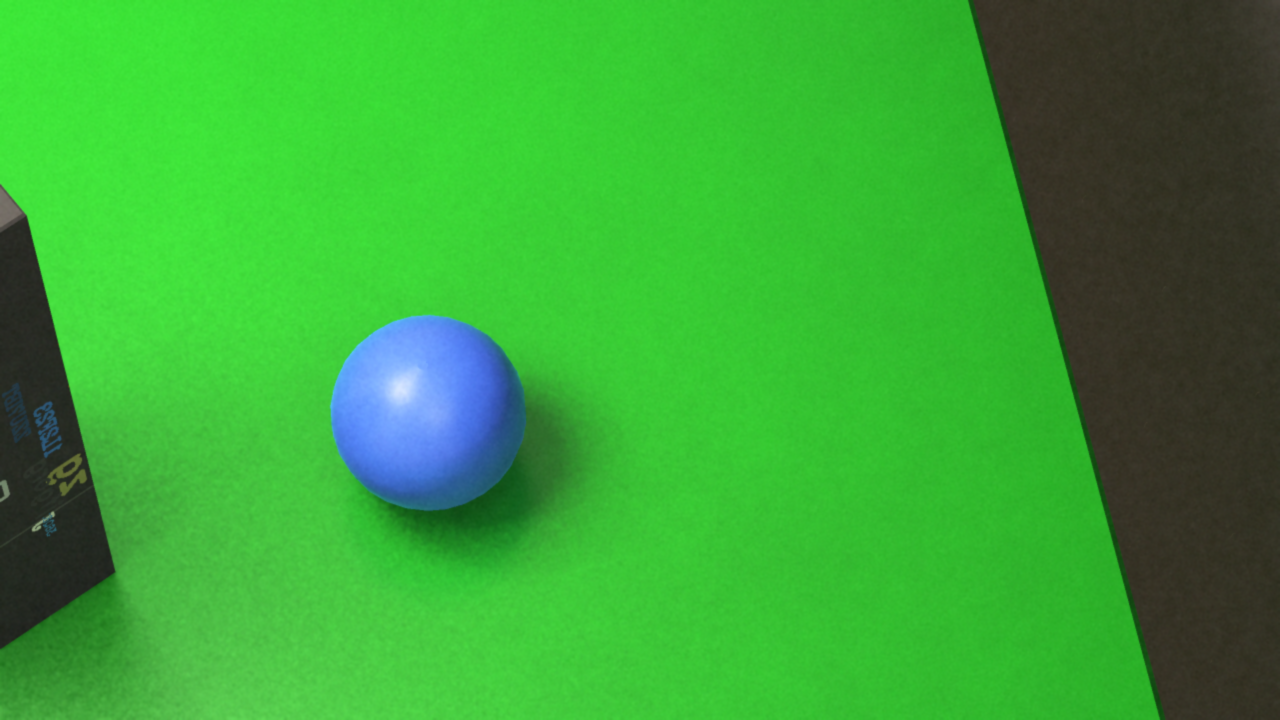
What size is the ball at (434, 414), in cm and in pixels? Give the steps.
Real size ≈ 5.6 cm
Edges: (336, 382), (520, 443)
Size in the image = sqrt((520 - 336)^2 + (443 - 382)^2) = 194 px
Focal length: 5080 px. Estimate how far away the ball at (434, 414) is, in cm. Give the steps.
Depth = focal length * real size / size in the image = 5080 * 5.6 / 194 = 146.6 cm
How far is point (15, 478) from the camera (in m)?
1.40
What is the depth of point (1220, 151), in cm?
179.0
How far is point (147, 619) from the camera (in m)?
1.48
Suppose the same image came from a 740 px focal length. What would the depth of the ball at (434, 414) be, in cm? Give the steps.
Depth = focal length * real size / size in the image = 740 * 5.6 / 194 = 21.4 cm
